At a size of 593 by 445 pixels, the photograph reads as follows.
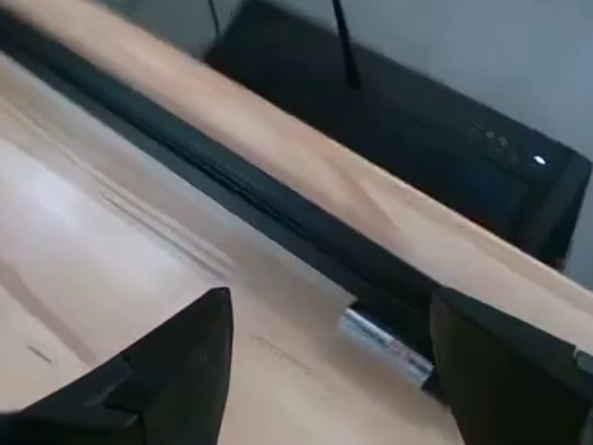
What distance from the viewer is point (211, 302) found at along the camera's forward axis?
0.321ft

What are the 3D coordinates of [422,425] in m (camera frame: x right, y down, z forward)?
(0.046, 0.075, 0.186)

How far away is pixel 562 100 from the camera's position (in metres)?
0.904

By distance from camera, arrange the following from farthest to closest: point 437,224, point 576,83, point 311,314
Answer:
point 576,83 > point 311,314 > point 437,224

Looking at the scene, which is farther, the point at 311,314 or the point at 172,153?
the point at 172,153

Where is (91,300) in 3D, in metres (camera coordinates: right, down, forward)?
(-0.097, 0.037, 0.237)

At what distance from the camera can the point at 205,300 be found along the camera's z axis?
0.325 feet

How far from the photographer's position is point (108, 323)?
232 millimetres

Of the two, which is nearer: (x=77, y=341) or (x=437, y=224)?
(x=437, y=224)

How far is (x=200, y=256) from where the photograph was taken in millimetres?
224

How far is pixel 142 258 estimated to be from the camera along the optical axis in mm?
232

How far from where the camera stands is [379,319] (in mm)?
184

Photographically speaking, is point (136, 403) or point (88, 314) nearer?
point (136, 403)

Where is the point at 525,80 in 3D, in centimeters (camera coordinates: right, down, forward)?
(41.9, -26.0, 92.9)

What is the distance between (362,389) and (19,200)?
0.642 ft

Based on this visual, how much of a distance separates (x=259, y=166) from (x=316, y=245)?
40 millimetres

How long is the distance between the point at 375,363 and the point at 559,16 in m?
0.971

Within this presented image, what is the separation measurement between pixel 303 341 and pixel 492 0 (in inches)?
38.63

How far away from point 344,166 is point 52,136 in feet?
0.520

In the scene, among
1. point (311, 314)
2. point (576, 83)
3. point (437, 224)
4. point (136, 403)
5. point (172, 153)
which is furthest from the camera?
point (576, 83)

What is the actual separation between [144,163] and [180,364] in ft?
0.603

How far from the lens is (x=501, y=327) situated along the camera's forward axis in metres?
0.084

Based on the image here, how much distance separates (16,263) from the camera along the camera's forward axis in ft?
0.832
